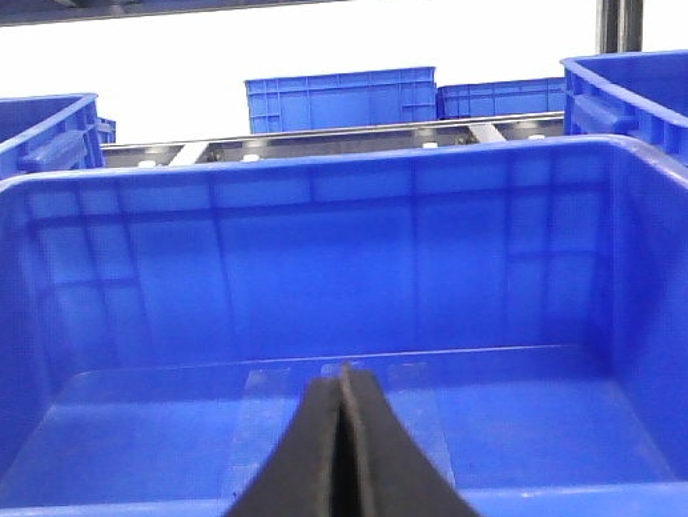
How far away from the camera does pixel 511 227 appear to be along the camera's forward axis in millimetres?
462

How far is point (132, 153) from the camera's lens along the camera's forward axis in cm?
112.8

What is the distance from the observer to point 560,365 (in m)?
0.481

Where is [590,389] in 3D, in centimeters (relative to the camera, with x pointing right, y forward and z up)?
(16.8, 45.7, -8.9)

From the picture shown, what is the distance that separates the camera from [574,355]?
49.1 centimetres

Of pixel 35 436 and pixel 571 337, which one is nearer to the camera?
pixel 35 436

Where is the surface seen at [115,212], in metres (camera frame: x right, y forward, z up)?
(-0.161, 0.457, 0.032)

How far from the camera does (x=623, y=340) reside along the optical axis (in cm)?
44.4

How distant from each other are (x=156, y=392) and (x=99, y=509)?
317 mm

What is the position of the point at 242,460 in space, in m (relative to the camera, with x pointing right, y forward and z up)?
(-0.065, 0.421, -0.128)

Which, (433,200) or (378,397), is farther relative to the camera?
(433,200)

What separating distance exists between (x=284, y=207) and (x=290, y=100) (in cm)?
110.4

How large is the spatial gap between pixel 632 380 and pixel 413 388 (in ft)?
0.469

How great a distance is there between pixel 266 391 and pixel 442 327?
13.9 centimetres

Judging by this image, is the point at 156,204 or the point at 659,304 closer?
the point at 659,304

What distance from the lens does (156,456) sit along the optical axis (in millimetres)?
426

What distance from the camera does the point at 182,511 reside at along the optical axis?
0.572 ft

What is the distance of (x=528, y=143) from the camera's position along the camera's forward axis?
1.454 feet

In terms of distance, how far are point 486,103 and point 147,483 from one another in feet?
5.360

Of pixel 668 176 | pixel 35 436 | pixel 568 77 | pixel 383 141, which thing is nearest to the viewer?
pixel 668 176

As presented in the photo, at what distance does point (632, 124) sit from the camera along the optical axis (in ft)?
1.825

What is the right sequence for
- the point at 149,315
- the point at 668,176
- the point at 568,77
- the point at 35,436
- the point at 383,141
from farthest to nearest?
the point at 383,141
the point at 568,77
the point at 149,315
the point at 35,436
the point at 668,176

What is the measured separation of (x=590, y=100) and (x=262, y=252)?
378mm
